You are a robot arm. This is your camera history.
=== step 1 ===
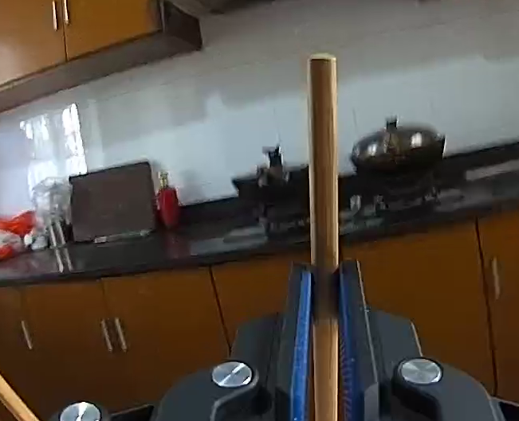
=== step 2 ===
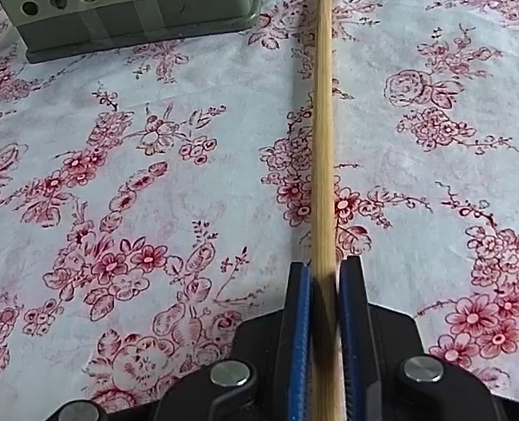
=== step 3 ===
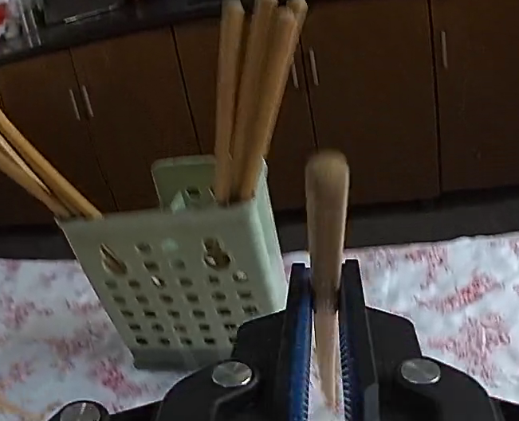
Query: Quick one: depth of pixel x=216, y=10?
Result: about 1.33 m
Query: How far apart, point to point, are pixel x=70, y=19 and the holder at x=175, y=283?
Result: about 1.95 m
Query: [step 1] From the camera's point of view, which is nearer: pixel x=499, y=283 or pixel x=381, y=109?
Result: pixel x=499, y=283
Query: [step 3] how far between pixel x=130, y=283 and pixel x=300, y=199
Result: about 1.32 m
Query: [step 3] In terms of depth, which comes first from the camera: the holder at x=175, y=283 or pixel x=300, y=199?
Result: the holder at x=175, y=283
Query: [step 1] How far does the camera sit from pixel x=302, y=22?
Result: about 1.81 m
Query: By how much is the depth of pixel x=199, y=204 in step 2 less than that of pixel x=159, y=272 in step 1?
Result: 1.29 m
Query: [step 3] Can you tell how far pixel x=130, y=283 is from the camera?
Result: about 0.32 m
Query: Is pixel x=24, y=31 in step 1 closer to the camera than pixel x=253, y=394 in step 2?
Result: no
